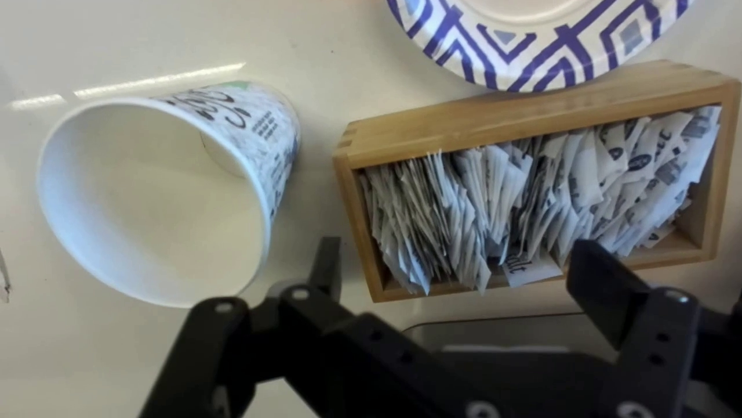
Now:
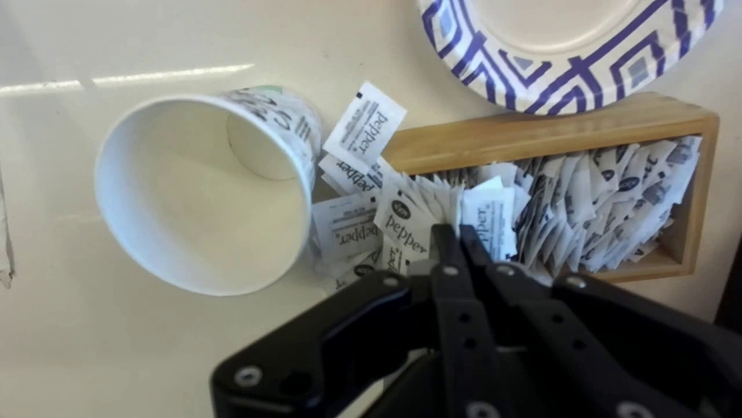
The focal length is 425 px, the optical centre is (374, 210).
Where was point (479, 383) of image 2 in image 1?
on the gripper
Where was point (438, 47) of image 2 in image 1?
[406, 27]
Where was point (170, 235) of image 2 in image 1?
[132, 247]
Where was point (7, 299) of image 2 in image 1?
[7, 316]
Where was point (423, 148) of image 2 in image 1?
[399, 138]
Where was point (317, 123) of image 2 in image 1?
[289, 117]
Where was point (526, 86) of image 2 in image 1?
[507, 61]
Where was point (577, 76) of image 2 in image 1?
[564, 47]
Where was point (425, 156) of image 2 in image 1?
[399, 146]
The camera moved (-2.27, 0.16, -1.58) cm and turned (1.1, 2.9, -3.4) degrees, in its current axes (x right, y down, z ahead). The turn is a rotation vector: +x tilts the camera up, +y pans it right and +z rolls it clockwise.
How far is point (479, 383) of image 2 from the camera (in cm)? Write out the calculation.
Match in image 1: it moves with the camera, so can't triangulate
Depth by eye ≈ 7.5 cm
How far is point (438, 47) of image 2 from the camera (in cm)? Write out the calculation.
Match in image 1: (406, 27)
Lens distortion: small
Without the rotation = (406, 27) rotated by (-1.1, -2.9, 3.4) degrees = (395, 39)
Shift in x = 395 - 438 = -43 px
Pixels from centre = 395 - 374 = 21 px
Depth = (focal length · move right - pixels from centre · move ahead) / shift = (425 · (-2.27) - 21 · (-1.58)) / (-43) = (-964.75 - (-33.18)) / (-43) = -931.57 / (-43) = 21.7 cm
